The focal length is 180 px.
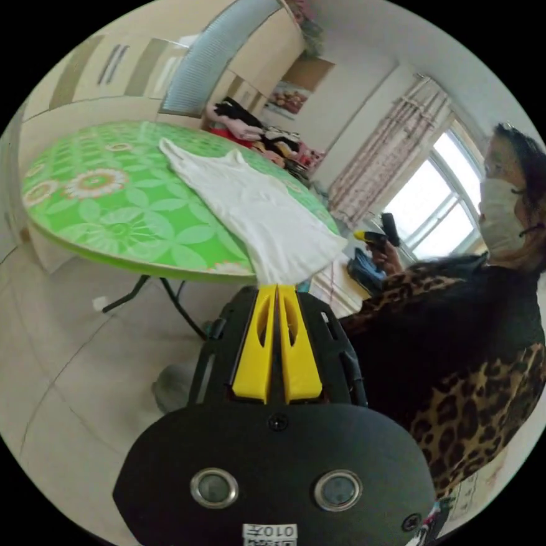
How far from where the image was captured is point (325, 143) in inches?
72.13

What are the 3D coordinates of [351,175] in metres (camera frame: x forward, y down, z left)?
(1.746, -1.133, -0.900)

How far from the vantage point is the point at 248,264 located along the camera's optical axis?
239mm

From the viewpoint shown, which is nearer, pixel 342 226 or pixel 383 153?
pixel 383 153

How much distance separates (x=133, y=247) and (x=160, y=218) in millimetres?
67

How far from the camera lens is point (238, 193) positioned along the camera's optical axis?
1.196 feet

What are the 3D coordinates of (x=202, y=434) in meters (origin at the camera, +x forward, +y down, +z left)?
(0.037, 0.050, 0.022)

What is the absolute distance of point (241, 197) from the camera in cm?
35.6

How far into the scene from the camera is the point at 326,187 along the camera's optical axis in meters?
2.024

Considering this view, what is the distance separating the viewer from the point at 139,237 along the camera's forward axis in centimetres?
16.9

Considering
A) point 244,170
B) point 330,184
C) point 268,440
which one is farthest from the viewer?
point 330,184

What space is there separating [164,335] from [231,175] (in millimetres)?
899

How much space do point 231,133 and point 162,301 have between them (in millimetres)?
1379

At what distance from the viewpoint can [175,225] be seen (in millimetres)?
213

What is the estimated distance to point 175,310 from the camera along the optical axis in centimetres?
98.2

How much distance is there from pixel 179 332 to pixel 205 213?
2.937 feet

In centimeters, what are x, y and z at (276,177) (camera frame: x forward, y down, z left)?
(71.2, -42.3, -1.7)

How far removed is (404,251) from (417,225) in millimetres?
506

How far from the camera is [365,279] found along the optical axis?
124.6 centimetres

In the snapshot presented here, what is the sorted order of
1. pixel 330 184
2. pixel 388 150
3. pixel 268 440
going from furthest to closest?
pixel 330 184
pixel 388 150
pixel 268 440

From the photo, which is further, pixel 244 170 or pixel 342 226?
pixel 342 226

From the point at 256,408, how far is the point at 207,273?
169 millimetres

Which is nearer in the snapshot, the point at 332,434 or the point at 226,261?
the point at 332,434
